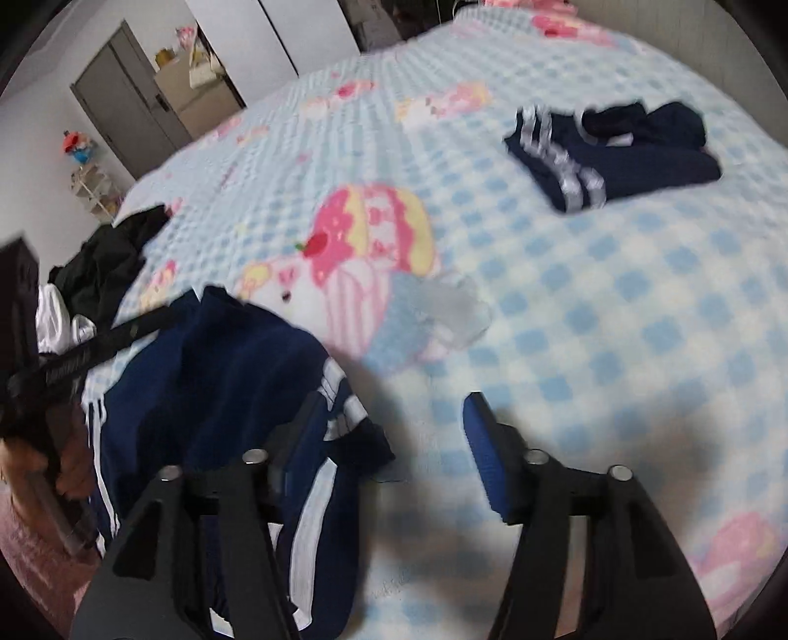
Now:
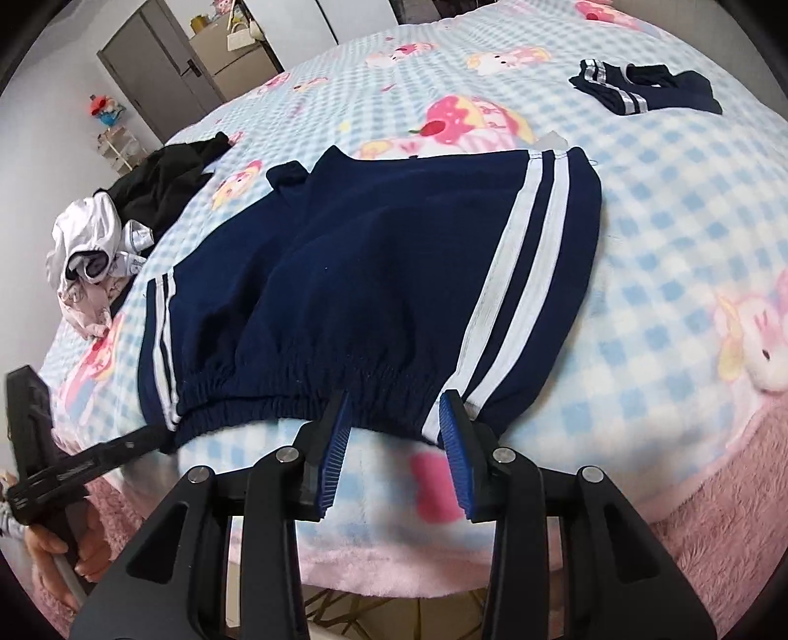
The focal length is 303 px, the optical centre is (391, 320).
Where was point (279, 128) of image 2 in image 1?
[204, 207]
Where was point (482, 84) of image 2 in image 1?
[399, 151]
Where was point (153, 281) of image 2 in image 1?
[92, 405]
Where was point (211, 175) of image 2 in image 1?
[143, 263]
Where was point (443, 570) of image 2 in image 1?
out of view
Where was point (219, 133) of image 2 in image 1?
[159, 204]
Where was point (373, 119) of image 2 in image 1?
[267, 222]
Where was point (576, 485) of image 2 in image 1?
on the gripper
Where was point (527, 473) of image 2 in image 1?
on the gripper
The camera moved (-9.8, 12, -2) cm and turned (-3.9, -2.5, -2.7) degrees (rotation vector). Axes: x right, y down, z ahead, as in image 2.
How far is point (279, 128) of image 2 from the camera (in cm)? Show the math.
Same point in image 1: (204, 207)
Lens distortion: too large to triangulate
Depth by eye: about 48.0 cm
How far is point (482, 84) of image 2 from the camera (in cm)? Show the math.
Same point in image 1: (399, 151)
Lens distortion: too large to triangulate
Depth by eye: about 32.3 cm
